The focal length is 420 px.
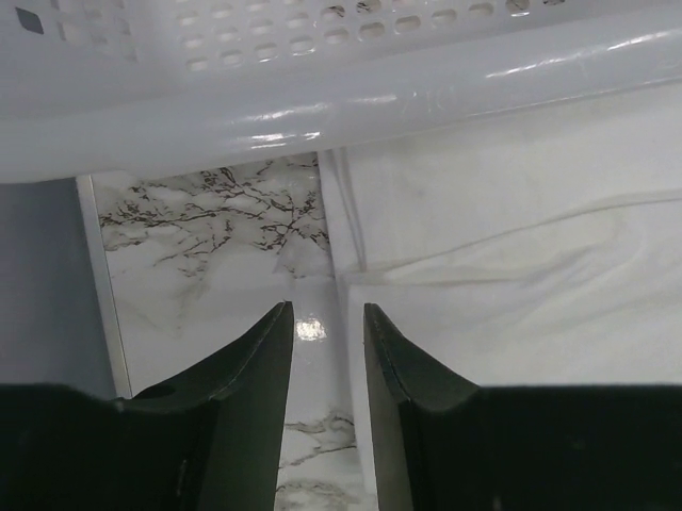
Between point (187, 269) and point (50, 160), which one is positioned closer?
point (50, 160)

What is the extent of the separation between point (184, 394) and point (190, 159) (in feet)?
0.178

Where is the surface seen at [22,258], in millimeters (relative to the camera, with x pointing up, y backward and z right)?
(1, -187, -146)

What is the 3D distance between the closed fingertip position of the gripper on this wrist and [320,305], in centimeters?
6.3

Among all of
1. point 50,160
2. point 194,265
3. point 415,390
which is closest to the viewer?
point 415,390

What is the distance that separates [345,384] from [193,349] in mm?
82

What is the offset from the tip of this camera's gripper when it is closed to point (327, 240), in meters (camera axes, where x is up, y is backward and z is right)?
(0.029, -0.056, -0.002)

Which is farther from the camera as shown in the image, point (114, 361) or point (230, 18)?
point (114, 361)

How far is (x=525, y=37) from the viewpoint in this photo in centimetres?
9.3

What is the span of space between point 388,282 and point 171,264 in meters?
0.109

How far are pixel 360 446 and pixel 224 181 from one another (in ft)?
0.513

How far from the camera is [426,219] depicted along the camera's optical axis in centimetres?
20.3

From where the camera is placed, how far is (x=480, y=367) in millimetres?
215

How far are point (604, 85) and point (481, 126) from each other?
0.100m

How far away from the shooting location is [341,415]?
22.3cm

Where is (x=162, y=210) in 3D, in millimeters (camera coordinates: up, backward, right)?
(25, -204, -89)

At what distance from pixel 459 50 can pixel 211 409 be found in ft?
0.291

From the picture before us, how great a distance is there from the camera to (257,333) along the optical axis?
112mm

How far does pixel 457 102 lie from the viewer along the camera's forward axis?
96 millimetres

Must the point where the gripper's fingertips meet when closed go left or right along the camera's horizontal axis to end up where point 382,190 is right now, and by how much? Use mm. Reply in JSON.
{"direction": "right", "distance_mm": 25}

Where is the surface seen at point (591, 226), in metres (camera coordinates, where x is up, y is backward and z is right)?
(0.017, -0.202, 0.121)

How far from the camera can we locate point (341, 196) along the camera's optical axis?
201mm

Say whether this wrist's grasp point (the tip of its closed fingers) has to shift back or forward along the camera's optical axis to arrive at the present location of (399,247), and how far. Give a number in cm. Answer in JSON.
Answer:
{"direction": "forward", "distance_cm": 5.6}

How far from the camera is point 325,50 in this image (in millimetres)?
184

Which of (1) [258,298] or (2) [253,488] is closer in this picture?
(2) [253,488]

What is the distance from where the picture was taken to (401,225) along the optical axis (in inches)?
8.01

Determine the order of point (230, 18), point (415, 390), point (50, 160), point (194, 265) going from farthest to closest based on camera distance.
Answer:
point (194, 265) > point (230, 18) > point (50, 160) > point (415, 390)
